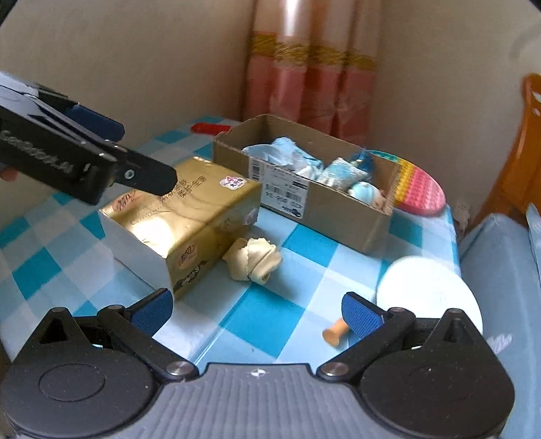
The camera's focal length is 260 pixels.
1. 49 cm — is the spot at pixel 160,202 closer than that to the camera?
Yes.
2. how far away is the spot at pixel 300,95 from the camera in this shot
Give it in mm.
Approximately 548 mm.
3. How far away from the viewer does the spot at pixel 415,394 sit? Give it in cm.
Estimated at 4.1 cm.
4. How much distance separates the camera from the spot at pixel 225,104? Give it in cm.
Looks like 63.0 cm.
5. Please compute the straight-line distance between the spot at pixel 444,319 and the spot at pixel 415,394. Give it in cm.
Just about 4.3 cm.
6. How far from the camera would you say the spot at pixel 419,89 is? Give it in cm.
84.5 cm or so.
